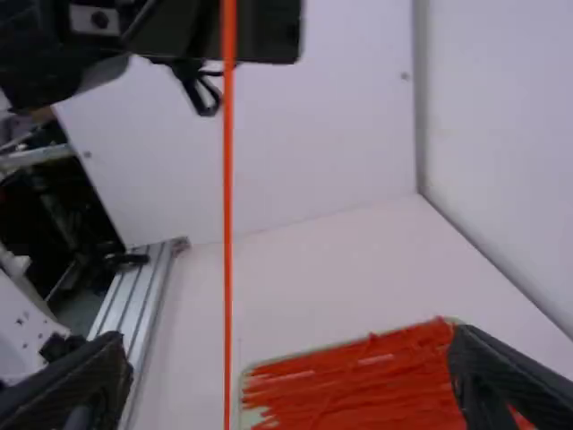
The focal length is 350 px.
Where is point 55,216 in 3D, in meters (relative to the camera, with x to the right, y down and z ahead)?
(-1.324, -0.016, 1.981)

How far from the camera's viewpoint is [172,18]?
110 millimetres

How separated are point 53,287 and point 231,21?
242.0 centimetres

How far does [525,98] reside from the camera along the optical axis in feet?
1.758

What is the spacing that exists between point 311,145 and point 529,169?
44.8 cm

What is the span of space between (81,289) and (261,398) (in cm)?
195.2

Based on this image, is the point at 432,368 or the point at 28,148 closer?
the point at 432,368

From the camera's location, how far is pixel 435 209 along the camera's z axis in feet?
2.908

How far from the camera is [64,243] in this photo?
206.8 cm

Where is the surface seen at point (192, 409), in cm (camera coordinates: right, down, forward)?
(-14.6, 29.2, 53.4)

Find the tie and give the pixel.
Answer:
(228, 225)

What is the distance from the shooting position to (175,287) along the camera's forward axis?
0.799 metres

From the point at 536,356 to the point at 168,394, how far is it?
0.562m

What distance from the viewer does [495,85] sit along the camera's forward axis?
59.1 cm

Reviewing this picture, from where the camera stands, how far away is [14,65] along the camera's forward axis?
194 mm

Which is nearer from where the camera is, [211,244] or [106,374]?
[106,374]

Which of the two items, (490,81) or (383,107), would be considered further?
(383,107)

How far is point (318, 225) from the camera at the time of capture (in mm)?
904
